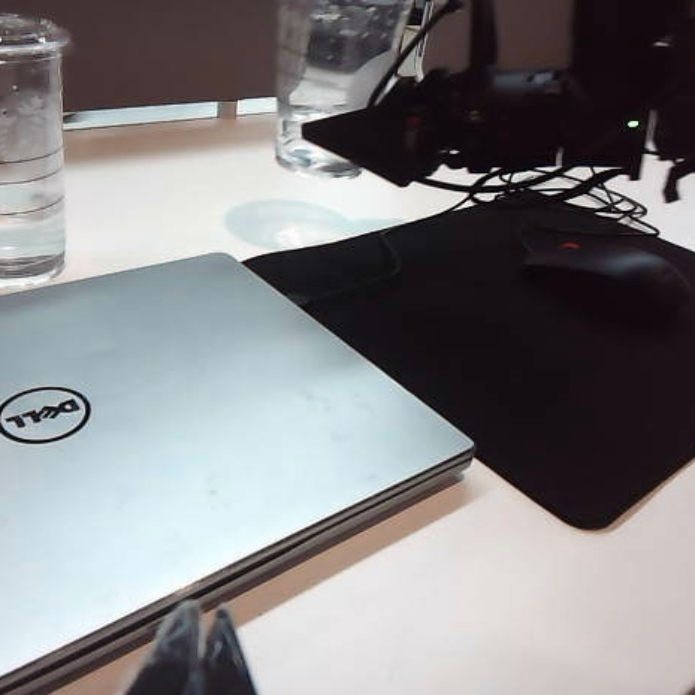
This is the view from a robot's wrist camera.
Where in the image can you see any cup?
(332, 76)

